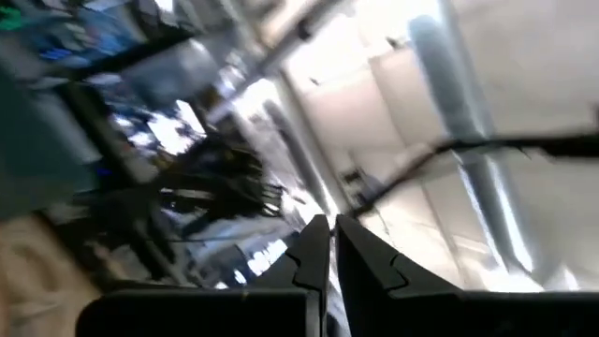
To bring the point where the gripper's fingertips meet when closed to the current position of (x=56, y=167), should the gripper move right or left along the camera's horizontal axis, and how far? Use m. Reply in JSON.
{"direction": "left", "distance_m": 0.510}

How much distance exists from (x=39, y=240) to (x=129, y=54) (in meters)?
0.614

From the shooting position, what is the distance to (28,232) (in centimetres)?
53.1

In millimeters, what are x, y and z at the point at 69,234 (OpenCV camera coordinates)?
(-500, 135, 645)

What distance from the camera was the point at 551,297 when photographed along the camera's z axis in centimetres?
3.5

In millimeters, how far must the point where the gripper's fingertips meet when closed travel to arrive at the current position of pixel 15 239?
618

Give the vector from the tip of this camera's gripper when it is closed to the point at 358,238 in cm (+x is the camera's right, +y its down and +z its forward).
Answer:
(0.6, -0.1, -2.5)

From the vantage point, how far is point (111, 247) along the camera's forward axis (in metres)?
0.811

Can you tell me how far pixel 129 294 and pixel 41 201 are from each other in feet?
2.319

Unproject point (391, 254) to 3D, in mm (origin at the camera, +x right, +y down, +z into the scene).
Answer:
(22, 20, 73)

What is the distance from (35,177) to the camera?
1.932 ft

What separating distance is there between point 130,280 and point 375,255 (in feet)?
2.839

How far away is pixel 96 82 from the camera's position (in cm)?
96.8

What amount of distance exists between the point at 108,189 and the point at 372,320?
0.760 meters

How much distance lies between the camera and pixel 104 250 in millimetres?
748

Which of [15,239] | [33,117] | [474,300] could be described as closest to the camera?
[474,300]

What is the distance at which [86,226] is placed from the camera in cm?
67.5

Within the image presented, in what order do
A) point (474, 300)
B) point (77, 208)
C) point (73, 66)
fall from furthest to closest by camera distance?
point (73, 66) > point (77, 208) > point (474, 300)

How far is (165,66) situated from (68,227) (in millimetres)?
2398

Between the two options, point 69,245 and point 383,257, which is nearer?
point 383,257

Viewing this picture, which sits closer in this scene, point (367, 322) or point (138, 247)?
point (367, 322)

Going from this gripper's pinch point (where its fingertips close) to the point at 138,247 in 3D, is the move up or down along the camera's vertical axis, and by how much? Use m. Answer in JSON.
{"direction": "down", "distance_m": 0.241}

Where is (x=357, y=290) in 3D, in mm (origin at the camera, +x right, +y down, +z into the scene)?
(14, 31, 78)

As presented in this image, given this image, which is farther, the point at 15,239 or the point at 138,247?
the point at 138,247

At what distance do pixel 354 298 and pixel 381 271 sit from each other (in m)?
0.019

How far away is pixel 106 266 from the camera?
0.717 meters

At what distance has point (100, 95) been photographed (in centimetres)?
98.2
